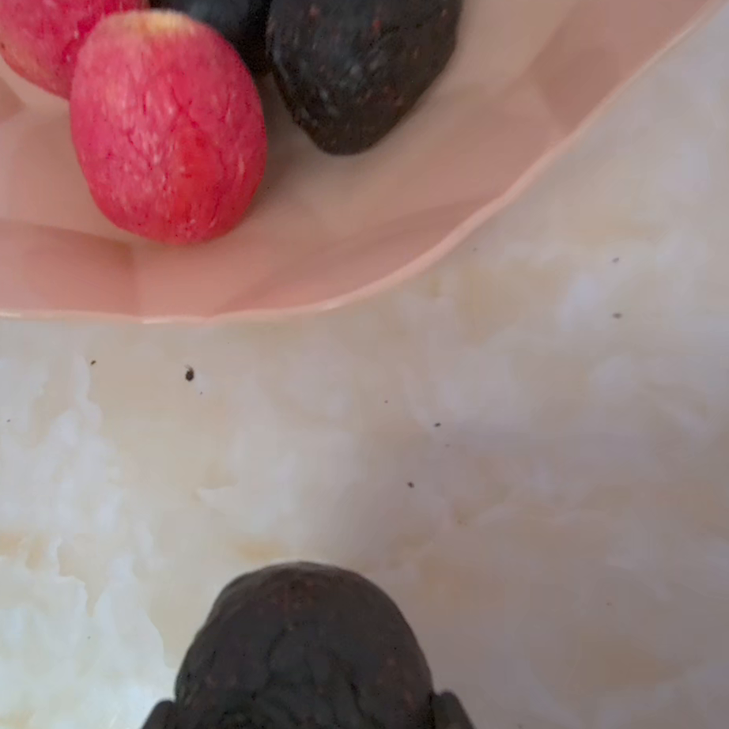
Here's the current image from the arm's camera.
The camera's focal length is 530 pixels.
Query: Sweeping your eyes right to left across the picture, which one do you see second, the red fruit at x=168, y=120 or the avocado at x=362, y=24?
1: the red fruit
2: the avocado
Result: 1
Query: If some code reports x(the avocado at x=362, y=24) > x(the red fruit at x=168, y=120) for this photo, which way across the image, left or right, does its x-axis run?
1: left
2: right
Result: 2
